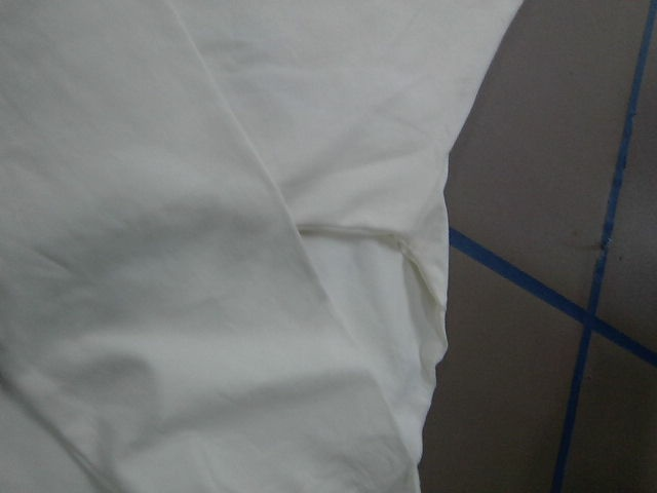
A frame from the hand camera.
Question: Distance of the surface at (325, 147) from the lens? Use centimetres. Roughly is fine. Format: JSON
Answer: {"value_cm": 24}

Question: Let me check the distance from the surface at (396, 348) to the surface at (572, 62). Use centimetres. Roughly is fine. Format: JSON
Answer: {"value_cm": 26}

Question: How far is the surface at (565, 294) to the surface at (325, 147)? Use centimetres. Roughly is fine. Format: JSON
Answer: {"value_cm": 21}

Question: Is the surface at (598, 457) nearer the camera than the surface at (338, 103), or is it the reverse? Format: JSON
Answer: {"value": "surface at (338, 103)"}

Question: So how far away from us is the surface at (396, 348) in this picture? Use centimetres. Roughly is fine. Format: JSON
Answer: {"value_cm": 25}

